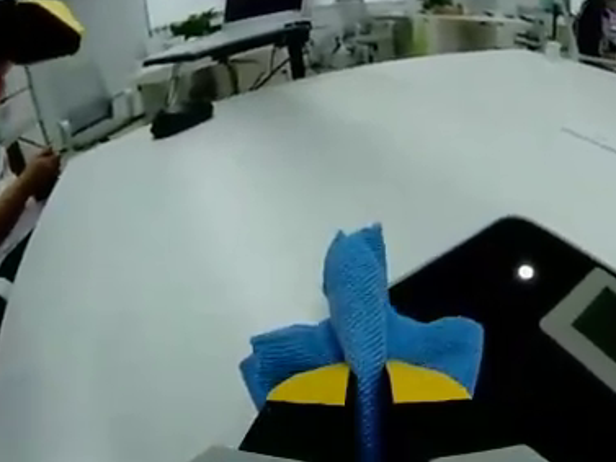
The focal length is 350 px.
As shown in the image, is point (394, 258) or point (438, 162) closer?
point (394, 258)

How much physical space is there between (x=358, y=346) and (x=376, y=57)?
4.400m

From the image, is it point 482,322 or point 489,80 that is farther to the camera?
point 489,80

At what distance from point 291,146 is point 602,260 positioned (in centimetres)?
29.1

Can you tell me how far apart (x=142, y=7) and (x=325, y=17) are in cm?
240.9

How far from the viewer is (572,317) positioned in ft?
0.404

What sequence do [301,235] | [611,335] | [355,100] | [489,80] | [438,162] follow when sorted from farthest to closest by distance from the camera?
[489,80] → [355,100] → [438,162] → [301,235] → [611,335]

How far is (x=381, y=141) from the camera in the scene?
0.321m

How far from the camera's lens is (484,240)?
178 millimetres

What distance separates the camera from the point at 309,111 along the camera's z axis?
0.433 m

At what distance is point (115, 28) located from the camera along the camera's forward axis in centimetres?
330.8

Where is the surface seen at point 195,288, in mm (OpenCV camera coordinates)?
(-67, 34, 195)

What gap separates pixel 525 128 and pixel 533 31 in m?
4.289

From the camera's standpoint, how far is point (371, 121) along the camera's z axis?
369 millimetres

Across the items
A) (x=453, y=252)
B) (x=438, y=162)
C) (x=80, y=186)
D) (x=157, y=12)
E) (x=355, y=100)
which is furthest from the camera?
(x=157, y=12)

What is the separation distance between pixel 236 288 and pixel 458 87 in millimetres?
454

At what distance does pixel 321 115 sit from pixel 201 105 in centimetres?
20.1

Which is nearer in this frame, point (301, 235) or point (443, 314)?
point (443, 314)

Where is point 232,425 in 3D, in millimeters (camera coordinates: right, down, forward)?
(-33, 80, 124)

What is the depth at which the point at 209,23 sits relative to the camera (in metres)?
2.277

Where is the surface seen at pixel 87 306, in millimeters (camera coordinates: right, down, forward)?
(-149, 51, 193)

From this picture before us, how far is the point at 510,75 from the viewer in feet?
1.687

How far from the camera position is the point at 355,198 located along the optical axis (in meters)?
0.244
